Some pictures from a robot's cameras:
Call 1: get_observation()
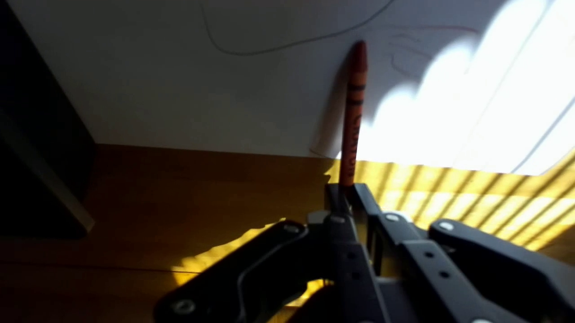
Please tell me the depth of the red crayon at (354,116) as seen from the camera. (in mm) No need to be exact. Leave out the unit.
140
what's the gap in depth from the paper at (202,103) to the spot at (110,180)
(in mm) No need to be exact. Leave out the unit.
53
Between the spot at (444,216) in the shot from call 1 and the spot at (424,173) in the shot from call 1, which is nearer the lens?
spot at (424,173) in the shot from call 1
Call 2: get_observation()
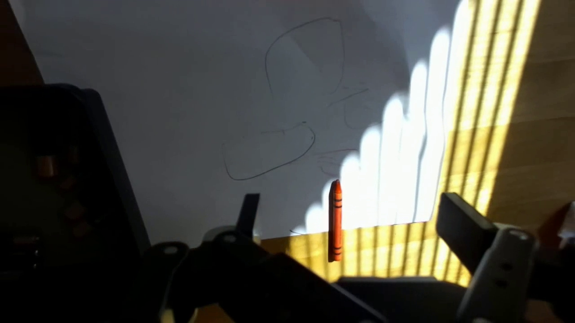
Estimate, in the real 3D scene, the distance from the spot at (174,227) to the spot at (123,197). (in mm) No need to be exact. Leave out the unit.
71
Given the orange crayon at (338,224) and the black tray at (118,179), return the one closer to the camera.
black tray
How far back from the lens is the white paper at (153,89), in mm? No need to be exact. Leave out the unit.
217
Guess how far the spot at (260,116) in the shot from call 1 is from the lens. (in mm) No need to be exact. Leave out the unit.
158
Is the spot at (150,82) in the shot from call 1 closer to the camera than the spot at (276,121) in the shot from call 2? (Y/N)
Y.
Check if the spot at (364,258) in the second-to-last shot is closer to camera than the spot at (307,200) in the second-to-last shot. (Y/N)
Y.
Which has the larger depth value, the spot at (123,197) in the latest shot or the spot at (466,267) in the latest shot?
spot at (123,197) in the latest shot
